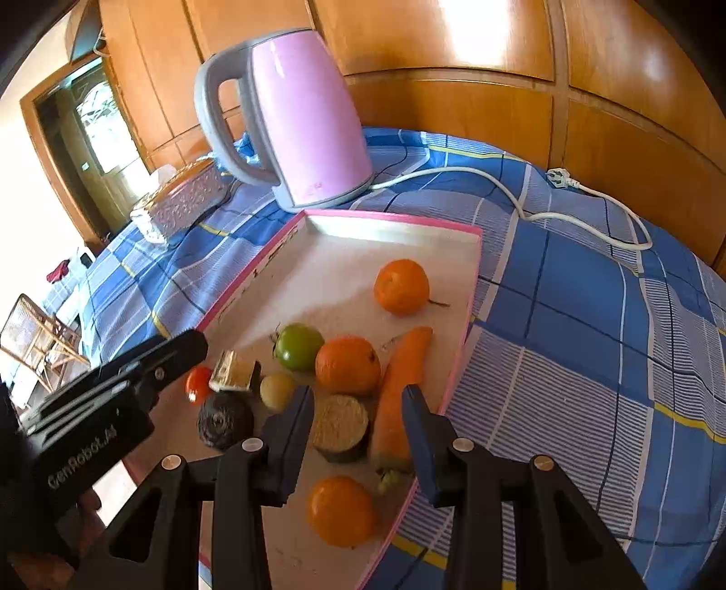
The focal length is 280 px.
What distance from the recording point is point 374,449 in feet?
0.409

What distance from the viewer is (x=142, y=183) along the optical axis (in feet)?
7.763

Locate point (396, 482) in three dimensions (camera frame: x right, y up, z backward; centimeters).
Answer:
(1.9, -7.9, -11.5)

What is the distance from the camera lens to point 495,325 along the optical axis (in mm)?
191

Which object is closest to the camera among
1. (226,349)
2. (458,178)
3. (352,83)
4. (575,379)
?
(575,379)

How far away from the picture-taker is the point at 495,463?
6.5cm

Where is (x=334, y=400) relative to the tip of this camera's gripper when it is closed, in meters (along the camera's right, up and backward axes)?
(-0.013, -0.009, -0.017)

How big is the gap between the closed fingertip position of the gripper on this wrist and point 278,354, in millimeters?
71

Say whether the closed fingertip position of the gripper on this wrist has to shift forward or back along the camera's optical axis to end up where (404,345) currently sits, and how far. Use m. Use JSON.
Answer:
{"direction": "forward", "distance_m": 0.041}

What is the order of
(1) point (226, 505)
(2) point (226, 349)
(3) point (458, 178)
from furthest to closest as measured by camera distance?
1. (3) point (458, 178)
2. (2) point (226, 349)
3. (1) point (226, 505)

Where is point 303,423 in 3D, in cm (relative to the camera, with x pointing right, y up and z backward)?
(-2.0, -3.9, -9.7)

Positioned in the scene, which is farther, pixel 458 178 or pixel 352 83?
pixel 352 83

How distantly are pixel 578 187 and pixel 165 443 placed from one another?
0.561 m

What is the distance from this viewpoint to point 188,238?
38.9 centimetres

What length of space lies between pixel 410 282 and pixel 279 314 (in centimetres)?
11.3

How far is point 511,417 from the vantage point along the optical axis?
0.480ft

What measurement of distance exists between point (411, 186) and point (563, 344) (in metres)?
0.258

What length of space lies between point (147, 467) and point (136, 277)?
0.356 metres

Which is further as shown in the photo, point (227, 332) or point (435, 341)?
point (227, 332)

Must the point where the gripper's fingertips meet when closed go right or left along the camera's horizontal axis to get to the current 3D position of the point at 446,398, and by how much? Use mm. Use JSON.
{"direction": "right", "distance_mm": 44}

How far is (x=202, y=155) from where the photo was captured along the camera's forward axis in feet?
2.352

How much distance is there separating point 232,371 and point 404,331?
0.121 metres

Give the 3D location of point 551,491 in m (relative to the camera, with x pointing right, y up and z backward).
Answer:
(0.053, -0.047, -0.050)

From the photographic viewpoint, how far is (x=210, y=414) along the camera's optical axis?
0.508 feet

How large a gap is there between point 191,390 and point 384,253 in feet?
0.656

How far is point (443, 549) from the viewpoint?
0.106 meters

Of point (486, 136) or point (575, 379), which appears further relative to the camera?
point (486, 136)
